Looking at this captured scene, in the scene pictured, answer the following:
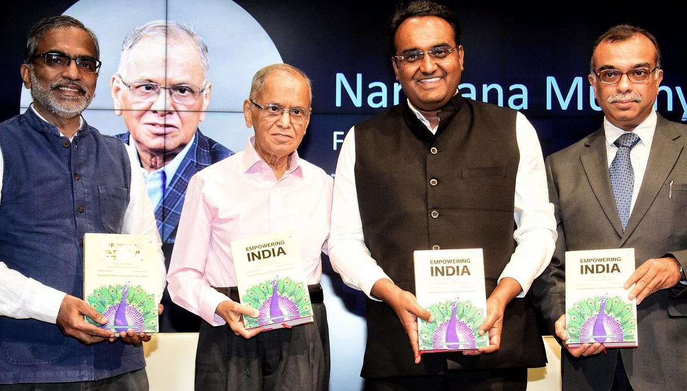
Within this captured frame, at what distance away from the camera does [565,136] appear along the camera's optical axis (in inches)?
187

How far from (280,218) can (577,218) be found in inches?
43.6

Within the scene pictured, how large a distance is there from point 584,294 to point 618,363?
37 centimetres

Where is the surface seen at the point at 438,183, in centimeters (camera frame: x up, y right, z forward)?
(4, 32, 213)

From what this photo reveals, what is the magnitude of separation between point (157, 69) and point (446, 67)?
9.96ft

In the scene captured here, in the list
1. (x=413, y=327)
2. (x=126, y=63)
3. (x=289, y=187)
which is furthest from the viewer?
(x=126, y=63)

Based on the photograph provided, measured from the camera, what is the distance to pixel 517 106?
4.74 metres

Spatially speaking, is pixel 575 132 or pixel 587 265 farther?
pixel 575 132

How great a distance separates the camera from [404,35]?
2262 millimetres

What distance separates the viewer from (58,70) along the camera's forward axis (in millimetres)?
2430

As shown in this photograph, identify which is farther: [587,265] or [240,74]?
[240,74]

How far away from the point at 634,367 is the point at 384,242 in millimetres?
1003

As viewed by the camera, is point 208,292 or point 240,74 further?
point 240,74

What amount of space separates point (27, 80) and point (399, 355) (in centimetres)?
176

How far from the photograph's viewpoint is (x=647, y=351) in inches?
88.8

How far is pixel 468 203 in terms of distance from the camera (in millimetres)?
2119

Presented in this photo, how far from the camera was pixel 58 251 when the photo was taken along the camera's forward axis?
7.40 ft

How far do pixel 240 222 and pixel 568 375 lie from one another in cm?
135

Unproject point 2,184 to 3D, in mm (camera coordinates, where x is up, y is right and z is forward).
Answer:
(38, -1210, 2260)

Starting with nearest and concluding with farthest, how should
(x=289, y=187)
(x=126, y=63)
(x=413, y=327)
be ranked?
(x=413, y=327) → (x=289, y=187) → (x=126, y=63)

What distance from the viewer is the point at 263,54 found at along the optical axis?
4734 millimetres

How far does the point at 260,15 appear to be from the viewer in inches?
187

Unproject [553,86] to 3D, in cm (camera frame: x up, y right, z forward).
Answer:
(82, 157, 477)
